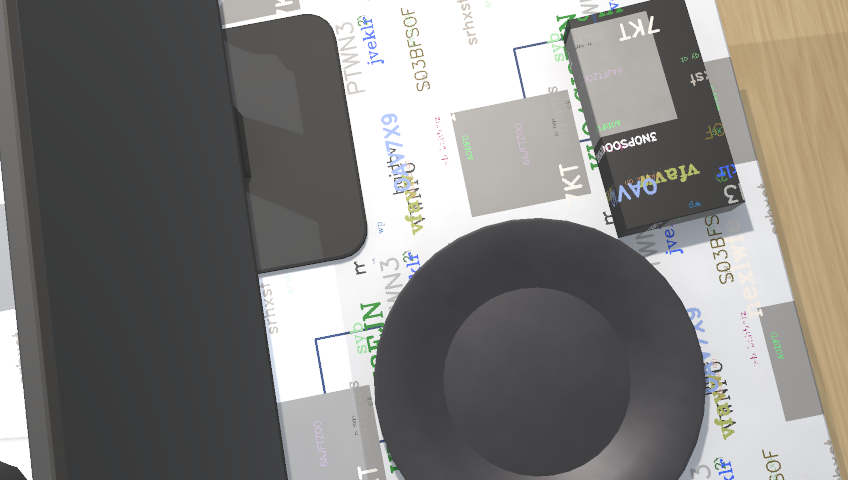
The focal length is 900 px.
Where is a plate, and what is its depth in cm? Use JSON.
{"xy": [539, 361], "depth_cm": 73.9}
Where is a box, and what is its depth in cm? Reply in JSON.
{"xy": [651, 116], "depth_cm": 72.8}
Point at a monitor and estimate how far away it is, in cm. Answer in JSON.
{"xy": [163, 225], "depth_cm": 46.4}
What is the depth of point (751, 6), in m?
1.541
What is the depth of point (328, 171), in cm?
76.6
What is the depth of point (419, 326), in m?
0.739
